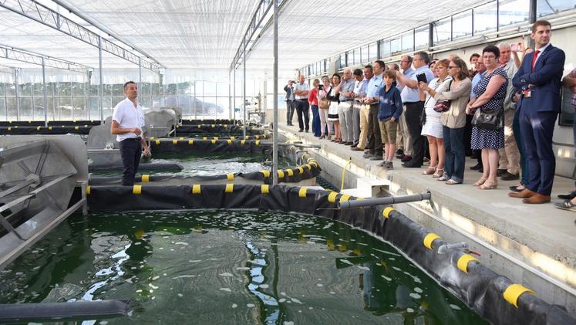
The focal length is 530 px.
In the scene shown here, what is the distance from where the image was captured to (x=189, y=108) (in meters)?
31.1

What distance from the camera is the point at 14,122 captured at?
19859 millimetres

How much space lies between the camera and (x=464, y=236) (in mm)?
4457

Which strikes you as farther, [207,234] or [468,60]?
[468,60]

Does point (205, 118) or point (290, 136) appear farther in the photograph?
point (205, 118)

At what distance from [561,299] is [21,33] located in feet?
53.7

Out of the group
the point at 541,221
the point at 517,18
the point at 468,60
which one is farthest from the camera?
the point at 468,60

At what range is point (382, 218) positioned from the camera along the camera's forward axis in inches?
211

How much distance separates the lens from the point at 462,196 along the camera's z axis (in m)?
4.87

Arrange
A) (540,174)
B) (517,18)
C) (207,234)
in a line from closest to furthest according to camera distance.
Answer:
(540,174) < (207,234) < (517,18)

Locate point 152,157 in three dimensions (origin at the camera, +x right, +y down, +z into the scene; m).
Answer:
(-3.41, -0.12, 13.24)

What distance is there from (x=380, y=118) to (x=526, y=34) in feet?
8.21

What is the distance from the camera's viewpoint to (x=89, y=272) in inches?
175

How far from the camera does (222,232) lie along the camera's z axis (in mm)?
5680

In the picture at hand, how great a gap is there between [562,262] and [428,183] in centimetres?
244

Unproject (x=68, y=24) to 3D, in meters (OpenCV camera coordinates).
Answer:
(-5.77, -3.62, 13.84)

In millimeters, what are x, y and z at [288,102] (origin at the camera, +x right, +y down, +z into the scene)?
(26, -2005, 17562)

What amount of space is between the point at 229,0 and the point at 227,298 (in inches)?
312

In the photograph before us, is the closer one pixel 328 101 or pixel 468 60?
pixel 468 60

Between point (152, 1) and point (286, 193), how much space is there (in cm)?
602

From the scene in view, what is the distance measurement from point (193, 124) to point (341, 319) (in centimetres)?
1940

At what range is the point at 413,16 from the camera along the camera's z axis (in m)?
11.1

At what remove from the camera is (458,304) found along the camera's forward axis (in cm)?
377
